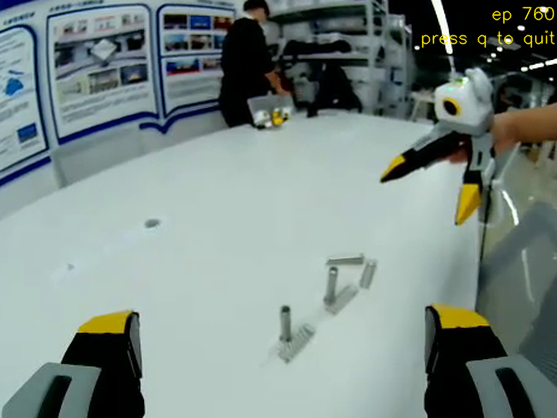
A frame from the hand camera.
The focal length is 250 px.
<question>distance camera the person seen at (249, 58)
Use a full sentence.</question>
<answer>The depth of the person seen at (249, 58) is 1499mm.</answer>
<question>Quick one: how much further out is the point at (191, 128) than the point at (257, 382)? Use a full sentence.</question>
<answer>The additional distance from the camera to the point at (191, 128), beyond the point at (257, 382), is 2116mm.</answer>
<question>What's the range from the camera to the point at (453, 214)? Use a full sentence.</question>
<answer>The z-distance from the camera to the point at (453, 214) is 485mm.</answer>
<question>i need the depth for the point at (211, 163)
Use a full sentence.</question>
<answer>The z-distance from the camera to the point at (211, 163) is 826mm.</answer>
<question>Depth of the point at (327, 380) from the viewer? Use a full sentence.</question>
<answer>In this image, the depth of the point at (327, 380) is roughly 224mm.</answer>
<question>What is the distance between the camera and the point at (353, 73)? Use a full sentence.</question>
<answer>Judging by eye, the point at (353, 73) is 2817mm from the camera.</answer>
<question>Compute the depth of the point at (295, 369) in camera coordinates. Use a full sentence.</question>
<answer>Relative to the camera, the point at (295, 369) sits at a depth of 240mm.</answer>
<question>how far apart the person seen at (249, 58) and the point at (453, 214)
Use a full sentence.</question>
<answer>Between the person seen at (249, 58) and the point at (453, 214), the distance is 1568mm.</answer>
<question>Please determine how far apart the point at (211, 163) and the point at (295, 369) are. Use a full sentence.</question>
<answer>Measured point to point, the point at (211, 163) and the point at (295, 369) are 713mm apart.</answer>
